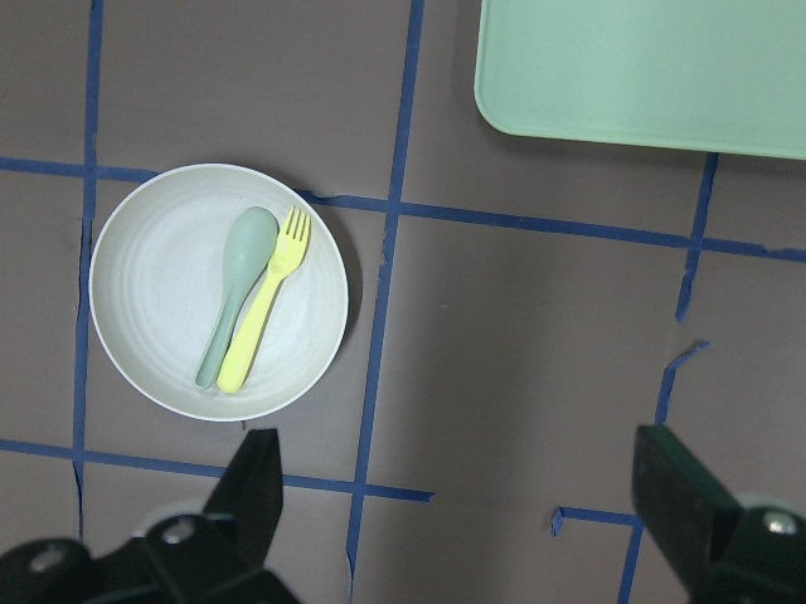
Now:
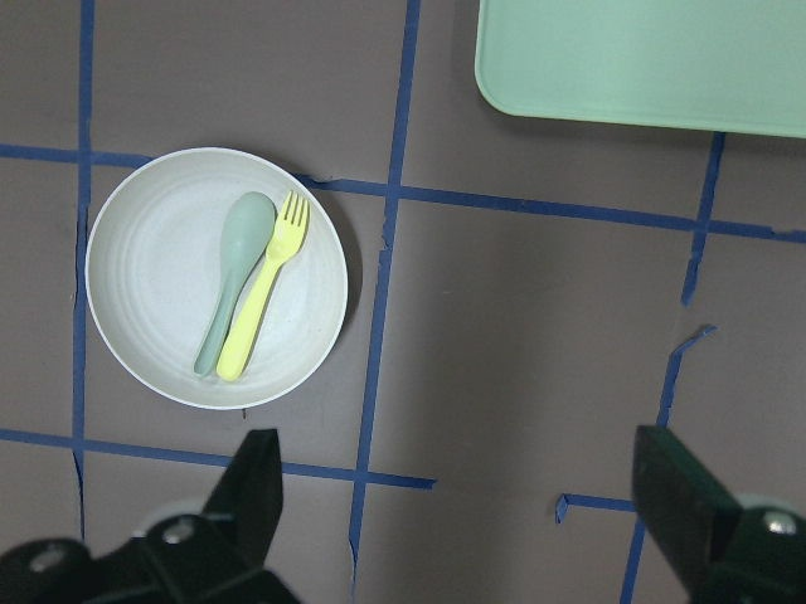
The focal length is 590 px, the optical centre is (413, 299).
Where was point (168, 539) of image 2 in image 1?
on the gripper
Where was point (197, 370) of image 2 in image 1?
[198, 382]
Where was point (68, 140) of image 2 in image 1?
[74, 154]
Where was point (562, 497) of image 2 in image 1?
[558, 510]
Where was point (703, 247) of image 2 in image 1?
[697, 264]
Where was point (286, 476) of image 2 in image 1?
[285, 487]
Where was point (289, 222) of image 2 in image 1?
[290, 236]
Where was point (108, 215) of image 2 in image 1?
[113, 229]
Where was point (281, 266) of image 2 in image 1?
[282, 279]
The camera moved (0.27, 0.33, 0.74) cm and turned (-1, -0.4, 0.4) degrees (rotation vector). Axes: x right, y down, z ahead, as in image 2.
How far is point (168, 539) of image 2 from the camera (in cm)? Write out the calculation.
Same point in image 1: it moves with the camera, so can't triangulate
Depth ~ 9.6 cm
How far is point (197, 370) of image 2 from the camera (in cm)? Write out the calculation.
Same point in image 1: (198, 382)
Lens distortion: small
Without the rotation = (198, 382) rotated by (1, 0.4, -0.4) degrees = (204, 373)
Disparity in x = 204 - 197 = 7 px, too small to triangulate
Depth ~ 46.6 cm
